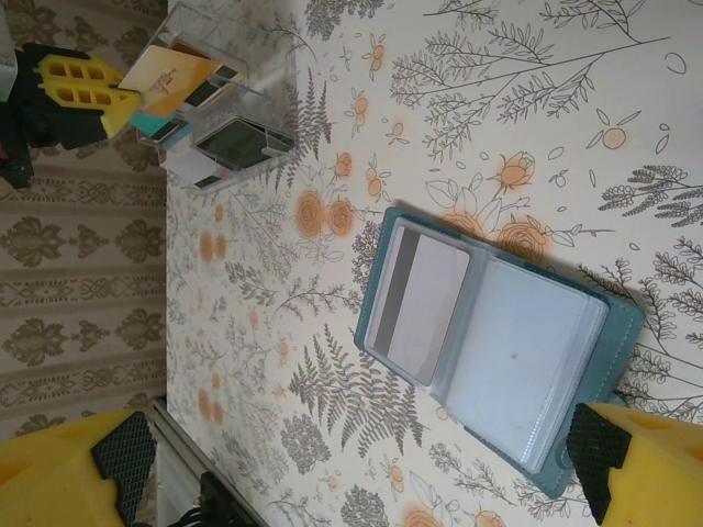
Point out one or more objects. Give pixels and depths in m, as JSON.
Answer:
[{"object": "tan-orange card", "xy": [170, 76], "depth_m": 0.318}, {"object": "grey card", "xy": [422, 307], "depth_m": 0.261}]

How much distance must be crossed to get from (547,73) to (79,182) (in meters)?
0.626

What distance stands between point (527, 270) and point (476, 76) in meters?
0.113

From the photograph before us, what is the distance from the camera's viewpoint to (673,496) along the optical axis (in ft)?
0.213

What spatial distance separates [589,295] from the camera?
19.0cm

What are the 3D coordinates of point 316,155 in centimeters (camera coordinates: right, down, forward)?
(-3.1, -8.8, 35.0)

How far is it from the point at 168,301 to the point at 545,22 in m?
0.588

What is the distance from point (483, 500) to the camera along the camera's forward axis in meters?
0.246

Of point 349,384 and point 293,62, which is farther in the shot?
point 293,62

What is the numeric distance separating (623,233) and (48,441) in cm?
21.1

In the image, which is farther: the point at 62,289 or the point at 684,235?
the point at 62,289

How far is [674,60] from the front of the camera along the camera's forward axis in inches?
6.74

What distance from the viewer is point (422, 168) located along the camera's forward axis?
27.0 cm

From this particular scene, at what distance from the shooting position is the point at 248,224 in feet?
1.442

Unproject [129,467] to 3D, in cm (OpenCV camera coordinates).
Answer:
(-4.5, 4.1, 8.5)

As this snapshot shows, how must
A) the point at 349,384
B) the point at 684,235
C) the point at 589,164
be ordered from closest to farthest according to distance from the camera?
the point at 684,235
the point at 589,164
the point at 349,384

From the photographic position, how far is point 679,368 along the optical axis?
174 mm

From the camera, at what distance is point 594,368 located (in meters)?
0.190
